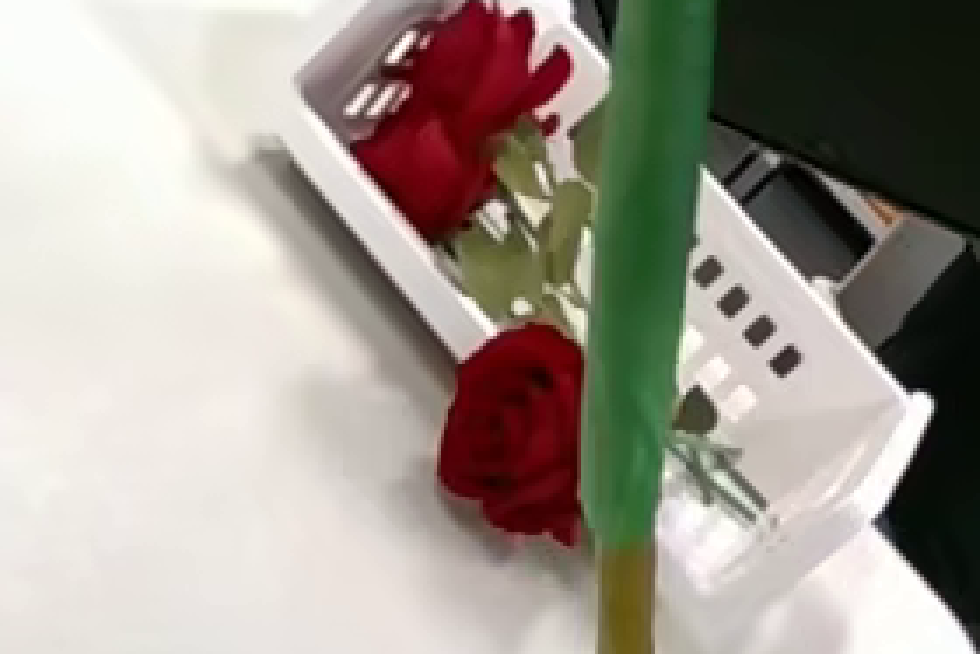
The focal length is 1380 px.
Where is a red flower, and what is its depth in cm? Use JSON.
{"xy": [470, 78], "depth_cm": 73.0}
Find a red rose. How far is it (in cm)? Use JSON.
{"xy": [516, 421], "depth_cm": 57.8}
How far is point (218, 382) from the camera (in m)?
0.541
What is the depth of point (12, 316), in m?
0.479
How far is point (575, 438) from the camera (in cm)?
58.0
